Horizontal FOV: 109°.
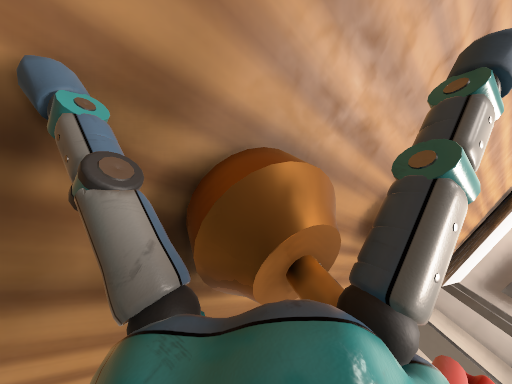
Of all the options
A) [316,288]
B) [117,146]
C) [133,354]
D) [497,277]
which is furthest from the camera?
[497,277]

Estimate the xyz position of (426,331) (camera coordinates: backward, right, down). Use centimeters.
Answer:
(-107.5, 100.0, 81.8)

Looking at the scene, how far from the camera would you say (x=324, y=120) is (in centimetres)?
14.0

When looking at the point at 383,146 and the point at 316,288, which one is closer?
the point at 316,288

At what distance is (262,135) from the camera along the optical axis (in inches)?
4.84

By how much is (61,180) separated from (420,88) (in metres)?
0.28

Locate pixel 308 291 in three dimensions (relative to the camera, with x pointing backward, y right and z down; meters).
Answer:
(-0.086, 0.025, 0.047)

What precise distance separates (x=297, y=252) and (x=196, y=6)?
124mm

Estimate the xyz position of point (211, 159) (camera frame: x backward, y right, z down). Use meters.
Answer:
(-0.115, -0.028, -0.020)

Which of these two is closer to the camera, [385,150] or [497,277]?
[385,150]

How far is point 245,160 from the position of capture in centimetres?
10.8

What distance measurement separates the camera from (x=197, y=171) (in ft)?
0.38

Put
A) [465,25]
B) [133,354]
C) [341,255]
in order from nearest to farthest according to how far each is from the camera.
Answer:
[133,354] < [465,25] < [341,255]

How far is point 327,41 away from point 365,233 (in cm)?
23.8

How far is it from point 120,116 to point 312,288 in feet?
0.40

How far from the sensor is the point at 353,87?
5.42 inches

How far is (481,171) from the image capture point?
0.36m

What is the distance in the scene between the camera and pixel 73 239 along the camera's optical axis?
10.2cm

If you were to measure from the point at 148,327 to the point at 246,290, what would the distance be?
0.07 meters

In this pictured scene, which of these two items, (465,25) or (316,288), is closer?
(316,288)

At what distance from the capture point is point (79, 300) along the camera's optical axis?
0.390 ft

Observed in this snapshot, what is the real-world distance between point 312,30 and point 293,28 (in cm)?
1.3

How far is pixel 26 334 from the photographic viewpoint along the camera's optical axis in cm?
11.4
